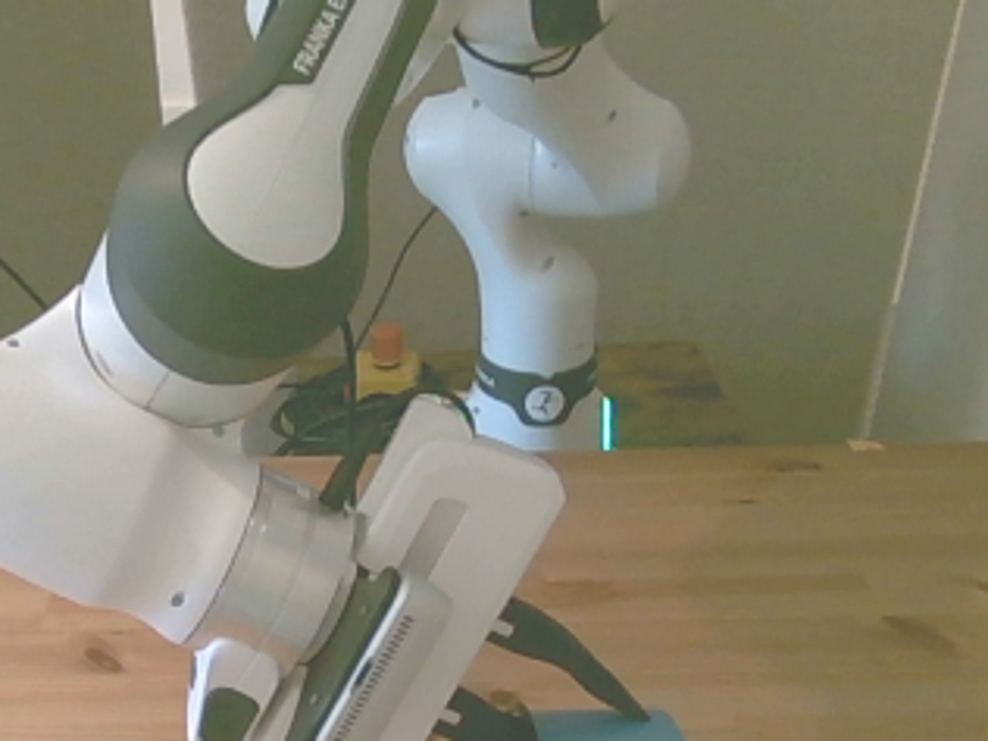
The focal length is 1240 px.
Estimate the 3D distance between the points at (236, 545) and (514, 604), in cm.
13.2
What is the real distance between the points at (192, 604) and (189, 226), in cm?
15.3
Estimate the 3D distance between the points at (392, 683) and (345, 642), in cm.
3.8
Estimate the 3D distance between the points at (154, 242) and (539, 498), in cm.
19.7
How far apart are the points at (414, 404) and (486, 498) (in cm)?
5.1
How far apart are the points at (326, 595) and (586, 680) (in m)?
0.14
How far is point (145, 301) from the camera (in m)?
0.46
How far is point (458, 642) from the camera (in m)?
0.56
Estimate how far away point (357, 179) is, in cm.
48.9
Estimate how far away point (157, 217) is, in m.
0.45
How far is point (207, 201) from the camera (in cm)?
44.5
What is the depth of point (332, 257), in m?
0.46
